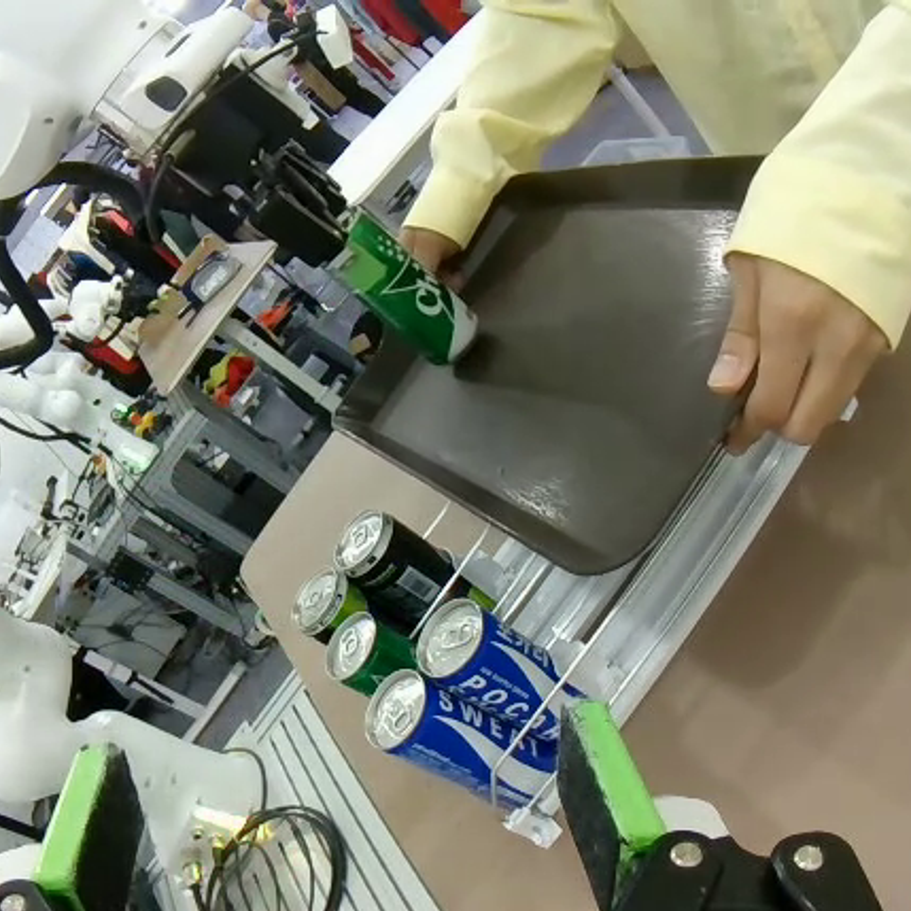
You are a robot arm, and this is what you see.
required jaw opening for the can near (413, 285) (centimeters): 5.0
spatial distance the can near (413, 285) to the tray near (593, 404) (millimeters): 159
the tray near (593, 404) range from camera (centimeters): 48.3
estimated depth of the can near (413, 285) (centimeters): 53.8
